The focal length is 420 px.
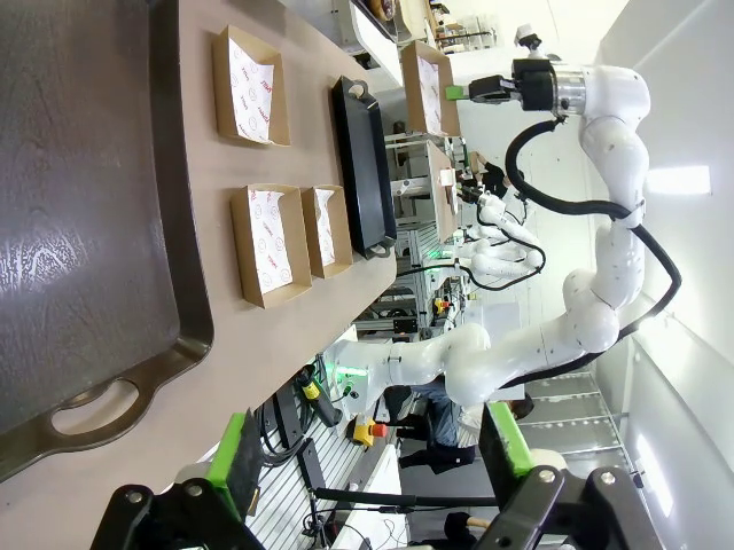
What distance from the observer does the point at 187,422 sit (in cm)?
35.9

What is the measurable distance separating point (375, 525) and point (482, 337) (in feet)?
2.10

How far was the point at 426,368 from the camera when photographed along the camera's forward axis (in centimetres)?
102.3

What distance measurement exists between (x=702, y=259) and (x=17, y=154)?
3.12 metres

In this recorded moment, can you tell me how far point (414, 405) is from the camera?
3655mm

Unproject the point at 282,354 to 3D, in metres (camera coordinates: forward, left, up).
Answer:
(0.544, 0.112, -0.099)

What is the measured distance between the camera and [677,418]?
2.47 meters

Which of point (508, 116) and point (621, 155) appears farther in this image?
point (508, 116)

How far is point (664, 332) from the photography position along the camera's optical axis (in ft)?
9.10

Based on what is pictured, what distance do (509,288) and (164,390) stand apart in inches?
109.93

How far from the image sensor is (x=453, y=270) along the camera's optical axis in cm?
283.8

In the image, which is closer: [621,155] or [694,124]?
[621,155]

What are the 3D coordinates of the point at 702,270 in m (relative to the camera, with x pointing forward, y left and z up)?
(2.119, -2.238, 0.066)

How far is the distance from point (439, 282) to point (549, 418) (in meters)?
2.91

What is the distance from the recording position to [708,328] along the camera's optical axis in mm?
2071

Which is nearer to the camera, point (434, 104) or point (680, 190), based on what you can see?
point (434, 104)

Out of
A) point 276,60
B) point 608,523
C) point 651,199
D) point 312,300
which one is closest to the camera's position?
point 608,523

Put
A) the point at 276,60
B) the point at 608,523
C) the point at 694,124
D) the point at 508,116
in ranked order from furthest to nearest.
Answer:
the point at 508,116, the point at 694,124, the point at 276,60, the point at 608,523

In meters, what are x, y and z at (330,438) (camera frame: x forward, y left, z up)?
(1.005, 0.090, -0.401)

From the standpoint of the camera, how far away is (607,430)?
3.90 metres

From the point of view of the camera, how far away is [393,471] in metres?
1.33

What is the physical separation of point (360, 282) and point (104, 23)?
67.7 centimetres

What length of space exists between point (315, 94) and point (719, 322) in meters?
2.68
